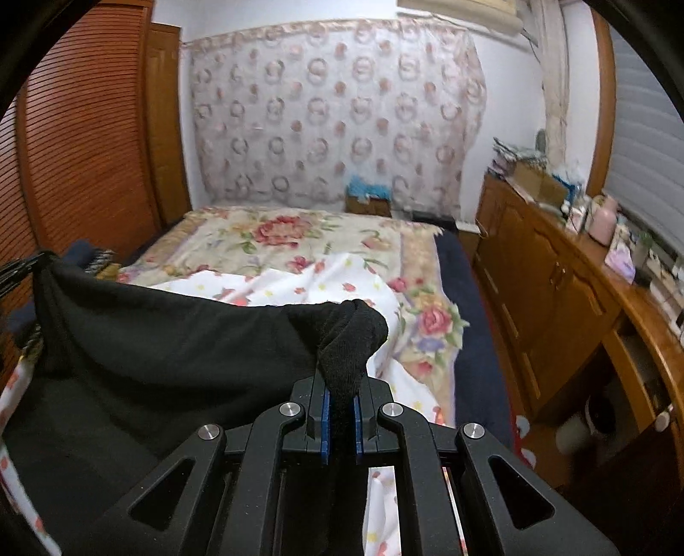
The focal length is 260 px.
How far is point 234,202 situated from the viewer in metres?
2.013

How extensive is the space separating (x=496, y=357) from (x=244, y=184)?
203.8 cm

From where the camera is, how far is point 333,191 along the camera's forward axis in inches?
74.26

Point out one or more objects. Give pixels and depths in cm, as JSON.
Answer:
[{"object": "wooden cabinet", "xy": [555, 291], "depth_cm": 89.6}]

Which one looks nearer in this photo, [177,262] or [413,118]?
[177,262]

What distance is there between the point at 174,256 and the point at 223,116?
1342 millimetres

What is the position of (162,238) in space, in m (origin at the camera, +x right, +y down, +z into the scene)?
(-0.872, -0.262, 1.070)

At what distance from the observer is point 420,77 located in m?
1.277

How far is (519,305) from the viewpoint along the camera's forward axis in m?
1.208

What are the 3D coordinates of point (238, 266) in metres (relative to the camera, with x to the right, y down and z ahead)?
(-0.382, -0.094, 0.942)

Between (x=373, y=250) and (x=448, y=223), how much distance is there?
1003 millimetres

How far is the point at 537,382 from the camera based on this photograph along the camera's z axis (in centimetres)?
94.0

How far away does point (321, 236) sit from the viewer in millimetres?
1135

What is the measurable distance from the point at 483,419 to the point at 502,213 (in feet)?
4.630

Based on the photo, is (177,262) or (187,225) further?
(187,225)

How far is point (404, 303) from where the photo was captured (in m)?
0.811

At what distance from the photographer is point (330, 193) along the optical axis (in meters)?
1.898
